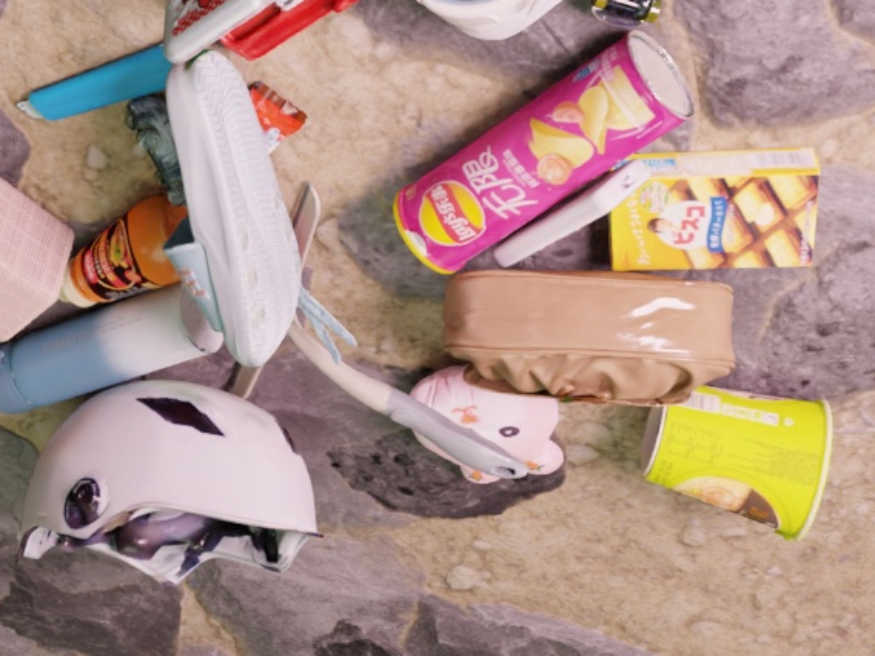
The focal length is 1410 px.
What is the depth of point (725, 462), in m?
1.049
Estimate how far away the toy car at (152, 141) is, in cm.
103.3
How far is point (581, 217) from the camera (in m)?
0.972
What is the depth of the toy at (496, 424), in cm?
116.4
